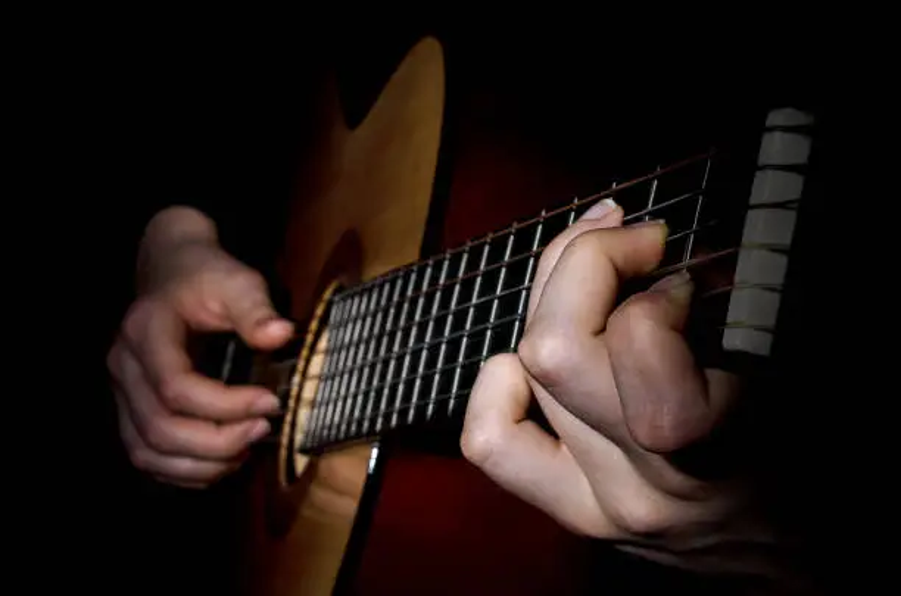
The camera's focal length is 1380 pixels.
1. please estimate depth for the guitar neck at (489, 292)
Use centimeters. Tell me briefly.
The distance from the camera to the guitar neck at (489, 292) is 74 centimeters.
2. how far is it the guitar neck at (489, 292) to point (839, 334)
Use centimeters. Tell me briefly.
Point (839, 334) lies at a distance from the guitar neck at (489, 292) of about 25 centimeters.
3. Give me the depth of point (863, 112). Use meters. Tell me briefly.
Point (863, 112) lies at roughly 0.52 meters from the camera.
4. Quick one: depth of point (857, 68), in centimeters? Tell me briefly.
The distance between the lens and point (857, 68) is 52 centimeters.
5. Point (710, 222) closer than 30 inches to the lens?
yes
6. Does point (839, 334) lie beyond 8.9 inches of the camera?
yes
